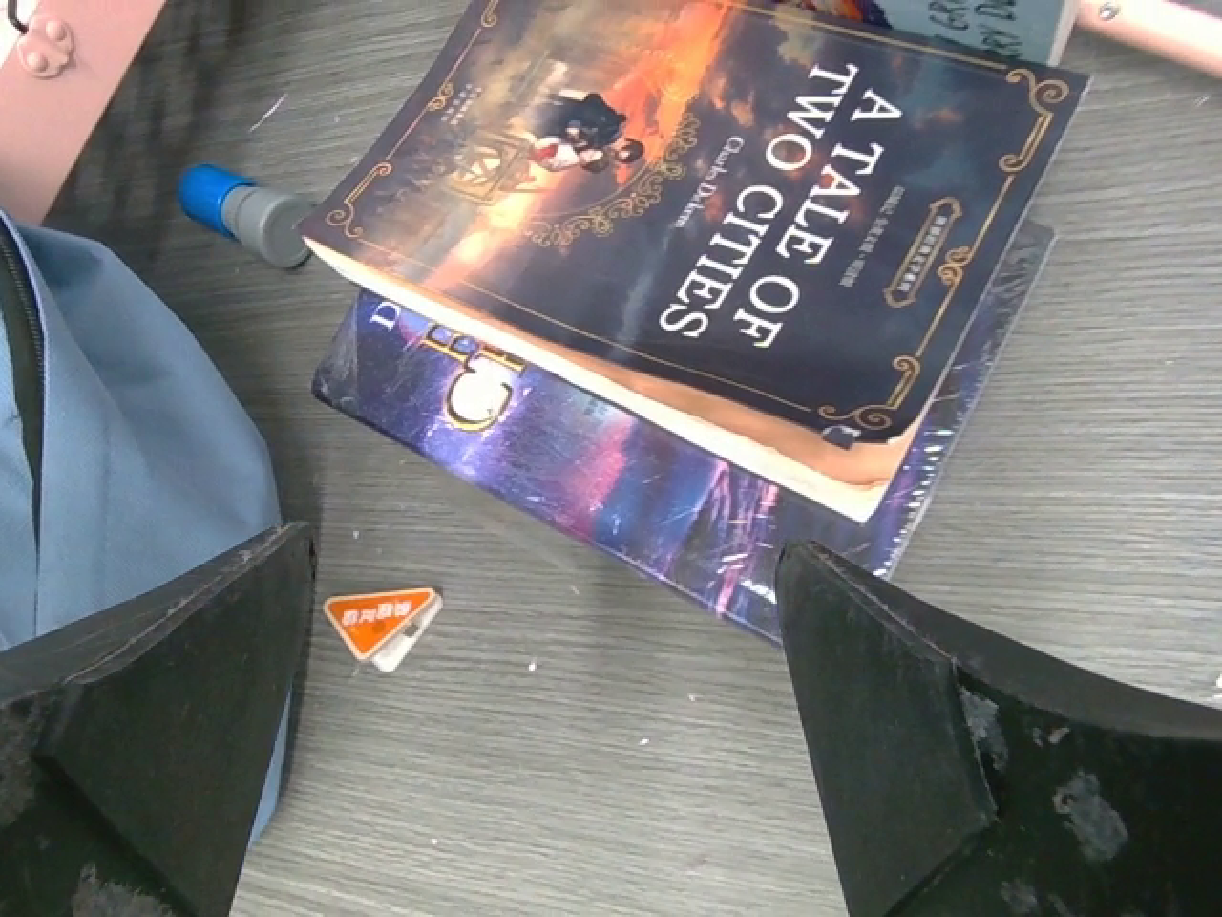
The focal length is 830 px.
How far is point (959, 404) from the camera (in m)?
0.24
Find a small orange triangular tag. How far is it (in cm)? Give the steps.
Location: (382, 619)
Endpoints: (381, 593), (389, 671)
Apparent size = sqrt((389 - 381)^2 + (671 - 593)^2) = 78 px
Actual size: about 3.1 cm
Distance = focal length * actual size / apparent size = 830 * 3.1 / 78 = 33.0 cm
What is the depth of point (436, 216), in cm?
27.8
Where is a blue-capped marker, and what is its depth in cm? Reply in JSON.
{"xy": [241, 209], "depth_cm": 37.2}
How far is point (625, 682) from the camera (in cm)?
29.9
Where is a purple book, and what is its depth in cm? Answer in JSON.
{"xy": [581, 467], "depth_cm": 27.8}
